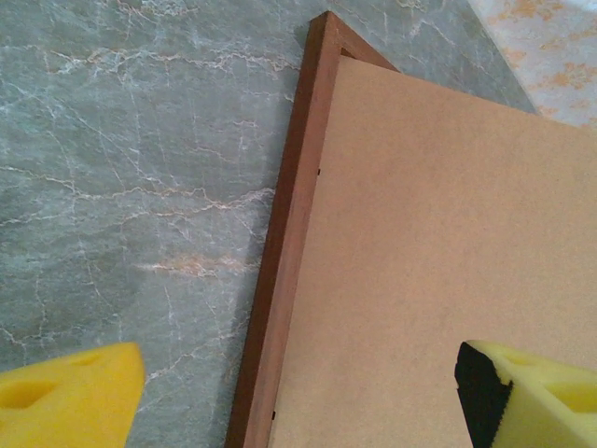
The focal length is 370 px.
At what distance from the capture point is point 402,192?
217mm

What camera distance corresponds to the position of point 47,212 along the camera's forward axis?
135 millimetres

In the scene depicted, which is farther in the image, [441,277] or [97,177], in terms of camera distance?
[441,277]

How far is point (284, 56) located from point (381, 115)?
0.214 ft

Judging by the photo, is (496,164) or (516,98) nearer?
(496,164)

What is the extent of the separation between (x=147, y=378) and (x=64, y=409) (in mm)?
103

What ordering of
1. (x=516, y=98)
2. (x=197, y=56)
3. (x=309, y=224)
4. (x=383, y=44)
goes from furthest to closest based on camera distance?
(x=516, y=98) → (x=383, y=44) → (x=309, y=224) → (x=197, y=56)

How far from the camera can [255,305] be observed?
0.20 metres

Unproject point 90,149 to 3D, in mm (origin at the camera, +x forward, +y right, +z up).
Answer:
(144, -80, 30)

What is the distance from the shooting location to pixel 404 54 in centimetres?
28.3

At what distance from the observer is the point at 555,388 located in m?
0.07

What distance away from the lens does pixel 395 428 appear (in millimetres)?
217

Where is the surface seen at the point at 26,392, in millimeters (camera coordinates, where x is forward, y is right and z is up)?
(73, -54, -34)

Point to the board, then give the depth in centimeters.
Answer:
(438, 233), 22.5 centimeters

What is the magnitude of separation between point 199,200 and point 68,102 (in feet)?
0.21

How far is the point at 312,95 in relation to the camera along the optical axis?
203 millimetres

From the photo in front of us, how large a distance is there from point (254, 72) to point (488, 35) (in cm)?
31.9

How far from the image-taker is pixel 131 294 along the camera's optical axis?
0.15 m
